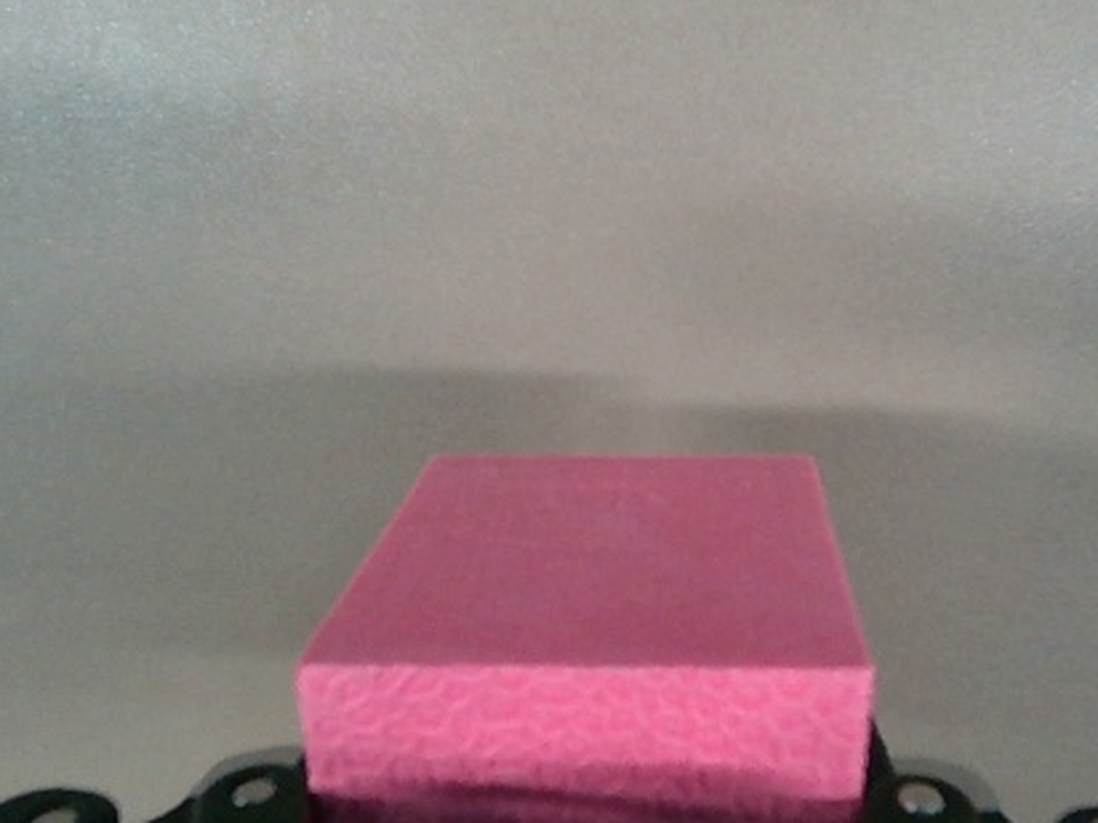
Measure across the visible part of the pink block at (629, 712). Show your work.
Physical size ≈ 6.1 cm
Edge pixels: (302, 712), (870, 712)
Size in the image = 870 - 302 = 568 px
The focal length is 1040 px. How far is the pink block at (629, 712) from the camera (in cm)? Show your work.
Distance from the camera = focal length × physical size / size in the image = 1040 × 6.1 / 568 = 11.2 cm
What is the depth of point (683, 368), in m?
0.235
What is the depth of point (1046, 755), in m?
0.254
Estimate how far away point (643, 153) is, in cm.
22.6
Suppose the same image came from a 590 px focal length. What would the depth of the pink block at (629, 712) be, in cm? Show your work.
Distance from the camera = focal length × physical size / size in the image = 590 × 6.1 / 568 = 6.3 cm
